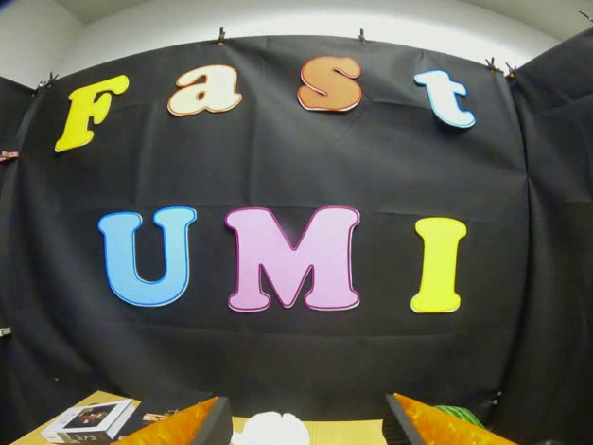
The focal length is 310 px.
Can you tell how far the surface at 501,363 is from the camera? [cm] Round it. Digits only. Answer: 81
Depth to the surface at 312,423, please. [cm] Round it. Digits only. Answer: 62
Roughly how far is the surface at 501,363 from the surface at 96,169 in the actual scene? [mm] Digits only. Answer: 1578
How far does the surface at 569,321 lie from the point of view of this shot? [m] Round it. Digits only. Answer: 0.61
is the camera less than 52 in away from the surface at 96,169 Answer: Yes
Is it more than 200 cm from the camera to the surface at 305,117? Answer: No
